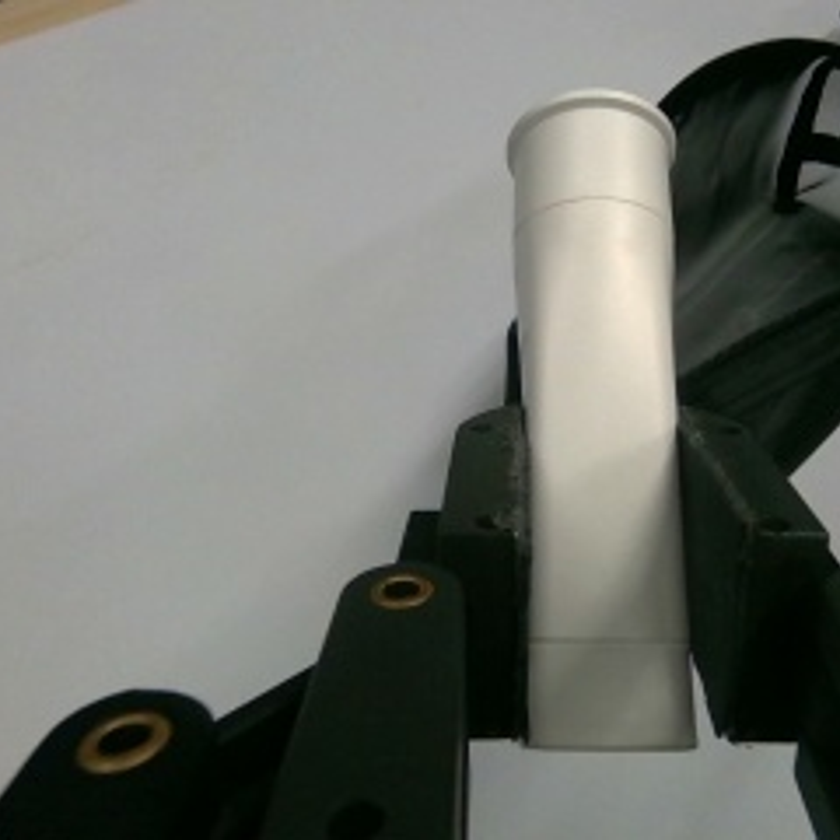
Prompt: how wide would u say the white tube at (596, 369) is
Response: 2.1 centimetres, roughly.

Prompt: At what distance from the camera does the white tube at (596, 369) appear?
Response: I'd estimate 10.5 centimetres.

